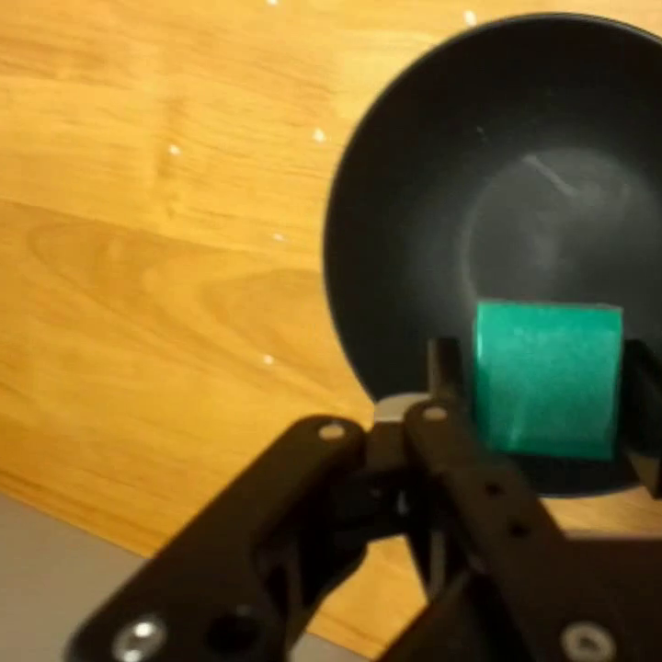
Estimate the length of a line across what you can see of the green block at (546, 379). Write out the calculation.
True size ~ 3.4 cm
Edges: (544, 456), (548, 304)
Size in the image = sqrt((548 - 544)**2 + (456 - 304)**2) = 152 px
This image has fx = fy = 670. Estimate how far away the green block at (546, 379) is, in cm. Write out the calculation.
Depth = focal length * true size / size in the image = 670 * 3.4 / 152 = 15.0 cm
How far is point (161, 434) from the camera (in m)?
0.42
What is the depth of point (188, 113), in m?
0.37
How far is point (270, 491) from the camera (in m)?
0.10
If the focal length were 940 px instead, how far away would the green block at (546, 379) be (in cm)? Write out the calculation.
Depth = focal length * true size / size in the image = 940 * 3.4 / 152 = 21.0 cm
